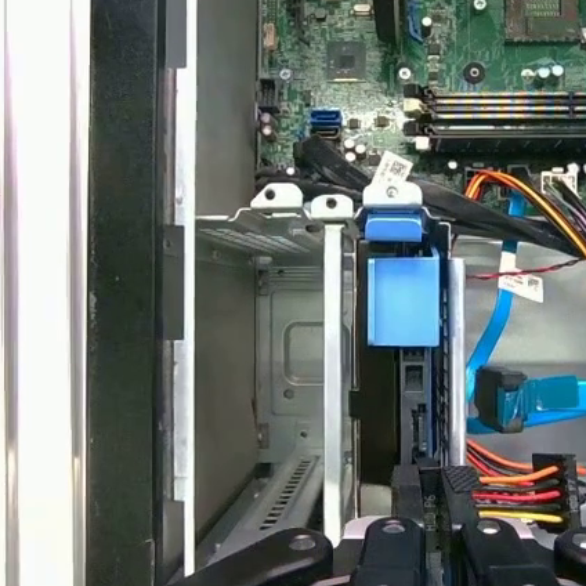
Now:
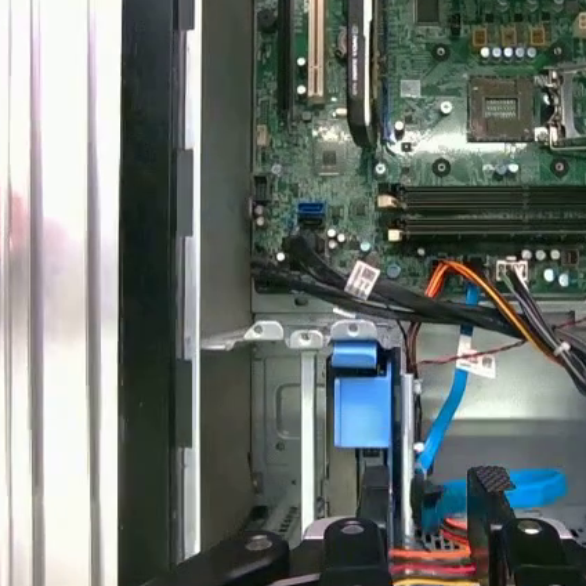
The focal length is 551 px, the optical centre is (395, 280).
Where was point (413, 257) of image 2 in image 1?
[443, 175]
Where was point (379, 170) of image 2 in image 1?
[403, 75]
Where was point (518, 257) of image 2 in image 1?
[565, 170]
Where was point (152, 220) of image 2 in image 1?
[134, 40]
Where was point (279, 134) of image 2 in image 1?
[289, 36]
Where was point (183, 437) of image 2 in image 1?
[172, 323]
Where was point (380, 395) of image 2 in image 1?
[426, 279]
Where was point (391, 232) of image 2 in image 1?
[419, 140]
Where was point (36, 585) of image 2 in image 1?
[10, 554]
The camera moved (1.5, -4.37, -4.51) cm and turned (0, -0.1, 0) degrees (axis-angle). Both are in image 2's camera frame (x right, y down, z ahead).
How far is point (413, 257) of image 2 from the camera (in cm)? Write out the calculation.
Same point in image 1: (443, 175)
Lens distortion: small
Corrected for the turn = (443, 175) rotated by (0, 0.1, 0) degrees = (444, 175)
Shift in y = 175 − 257 = -82 px
Pixels from centre = 175 − 280 = -105 px
Depth = (focal length × move down − pixels from centre × move ahead) / shift = (551 × (-4.37) − (-105) × (-4.51)) / (-82) = (-2407.87 − 473.55) / (-82) = -2881.42 / (-82) = 35.1 cm
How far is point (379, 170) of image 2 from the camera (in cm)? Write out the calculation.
Same point in image 1: (403, 75)
Lens distortion: small
Corrected for the turn = (403, 75) rotated by (0, 0.1, 0) degrees = (404, 75)
Shift in y = 75 − 170 = -95 px
Pixels from centre = 75 − 280 = -205 px
Depth = (focal length × move down − pixels from centre × move ahead) / shift = (551 × (-4.37) − (-205) × (-4.51)) / (-95) = (-2407.87 − 924.55) / (-95) = -3332.42 / (-95) = 35.1 cm
